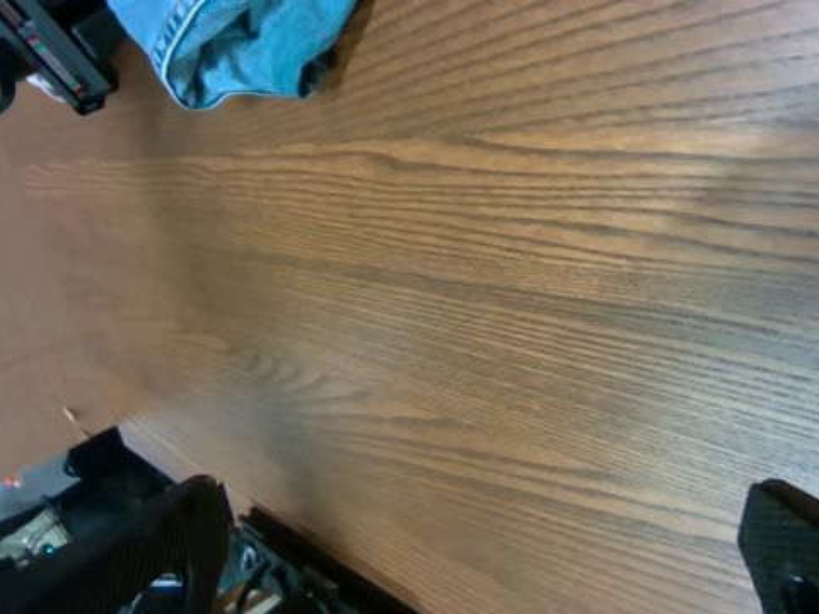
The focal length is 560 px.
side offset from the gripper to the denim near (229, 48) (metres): 0.137 to the left
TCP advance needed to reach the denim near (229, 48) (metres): 0.247
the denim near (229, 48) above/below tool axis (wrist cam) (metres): 0.074 up
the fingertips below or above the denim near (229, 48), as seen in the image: below
